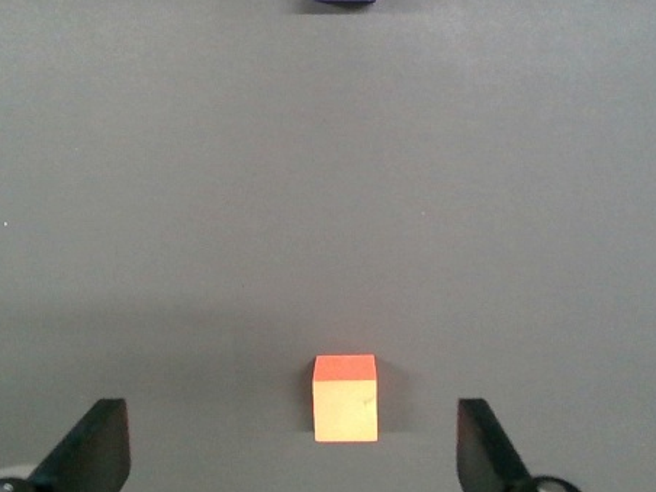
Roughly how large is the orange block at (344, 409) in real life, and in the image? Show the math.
True size ≈ 8.4 cm
Edges: (344, 354), (344, 443)
Apparent size = 443 - 354 = 89 px
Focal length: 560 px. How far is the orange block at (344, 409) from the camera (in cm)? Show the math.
Distance = focal length × true size / apparent size = 560 × 8.4 / 89 = 52.9 cm
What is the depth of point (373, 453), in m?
0.596
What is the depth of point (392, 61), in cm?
53.2
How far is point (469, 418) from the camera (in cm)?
13.9
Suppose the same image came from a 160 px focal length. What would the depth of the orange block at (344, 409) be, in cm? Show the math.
Distance = focal length × true size / apparent size = 160 × 8.4 / 89 = 15.1 cm
